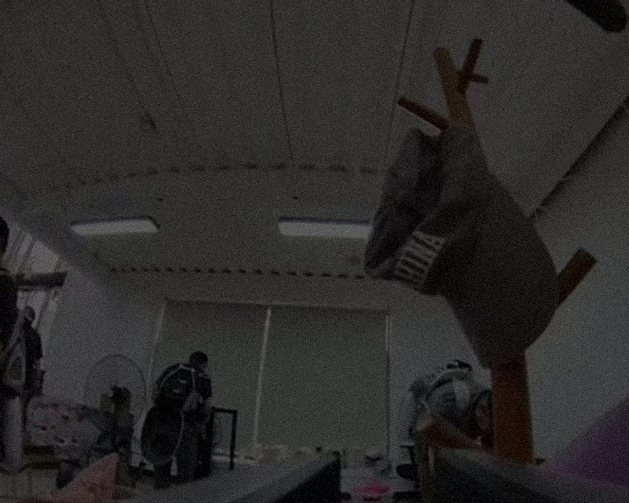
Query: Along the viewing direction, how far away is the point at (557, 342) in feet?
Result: About 4.9 feet.
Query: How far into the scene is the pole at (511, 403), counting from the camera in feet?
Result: The camera is 0.5 feet from the pole at (511, 403).
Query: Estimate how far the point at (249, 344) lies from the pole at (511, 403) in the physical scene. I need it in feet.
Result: ~12.6 feet
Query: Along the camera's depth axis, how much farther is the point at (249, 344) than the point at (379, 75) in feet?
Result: About 6.9 feet.
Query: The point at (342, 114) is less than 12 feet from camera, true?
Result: yes
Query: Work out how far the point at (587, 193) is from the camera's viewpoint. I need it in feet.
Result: The camera is 4.6 feet from the point at (587, 193).
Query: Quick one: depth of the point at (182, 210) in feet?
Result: It's about 9.7 feet away.
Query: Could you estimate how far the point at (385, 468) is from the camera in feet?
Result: The depth is 8.1 feet.
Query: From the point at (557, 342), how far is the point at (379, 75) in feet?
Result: They're about 7.3 feet apart.
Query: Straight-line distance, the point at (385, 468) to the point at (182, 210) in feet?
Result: Close to 11.6 feet.
